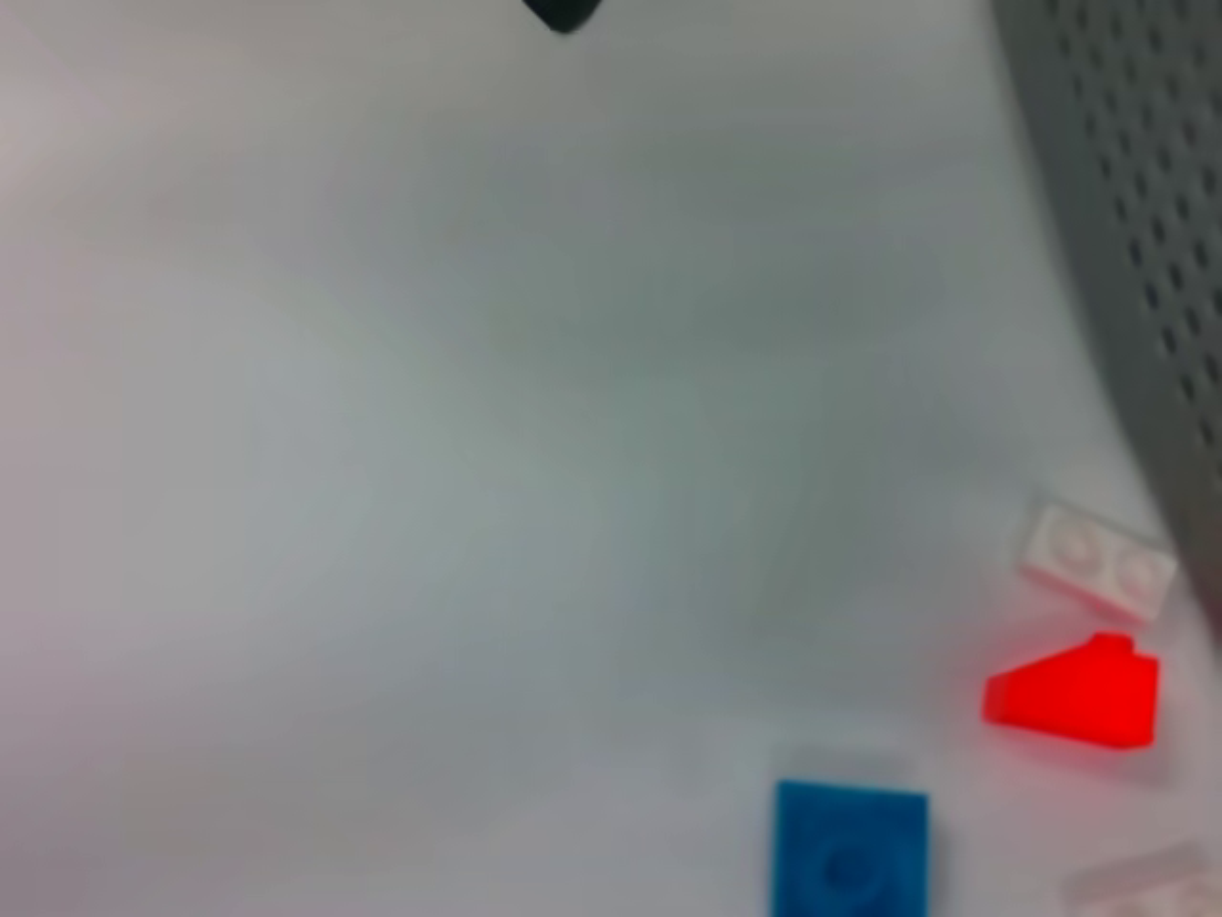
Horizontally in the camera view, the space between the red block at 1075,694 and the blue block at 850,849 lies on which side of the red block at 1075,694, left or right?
Left.
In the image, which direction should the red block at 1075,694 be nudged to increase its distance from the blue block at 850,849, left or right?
Right.
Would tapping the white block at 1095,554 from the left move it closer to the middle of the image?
No.
